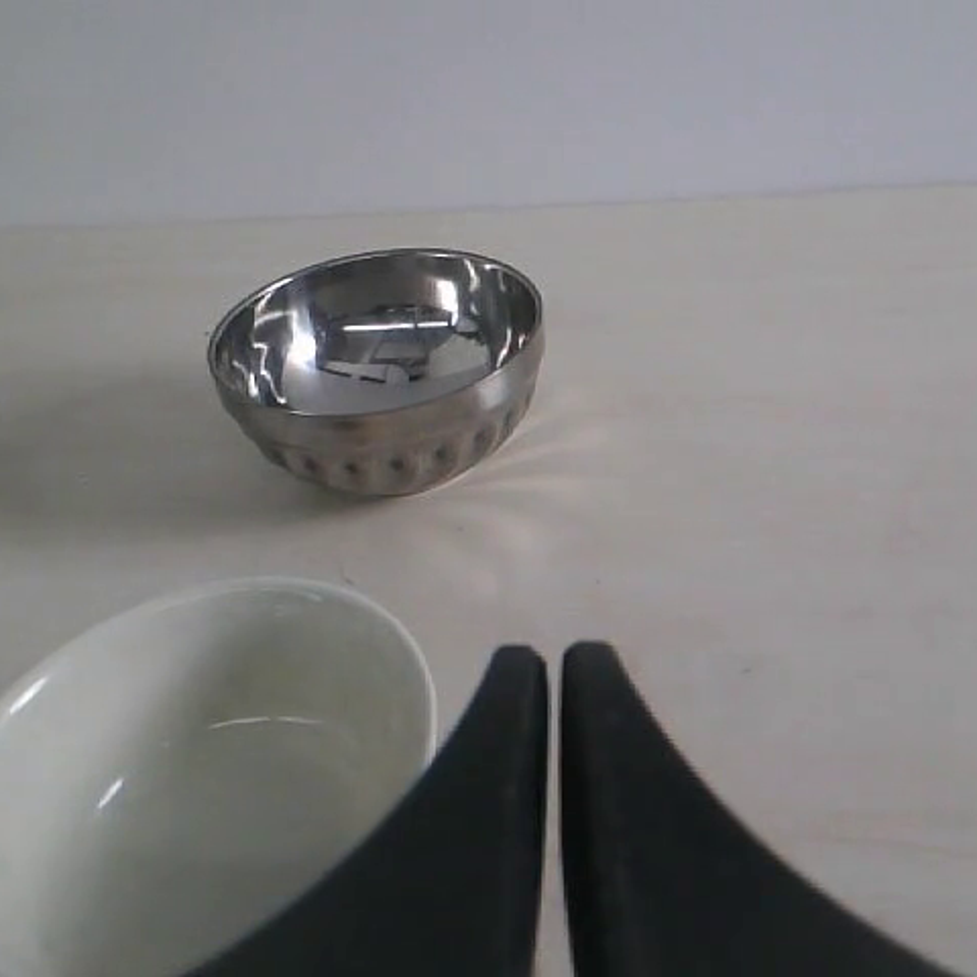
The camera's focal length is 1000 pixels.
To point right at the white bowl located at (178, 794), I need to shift four inches left and five inches down.
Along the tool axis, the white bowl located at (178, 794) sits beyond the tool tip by six inches.
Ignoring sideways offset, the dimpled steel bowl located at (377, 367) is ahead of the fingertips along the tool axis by thirteen inches.
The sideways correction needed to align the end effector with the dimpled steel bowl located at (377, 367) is three inches left.
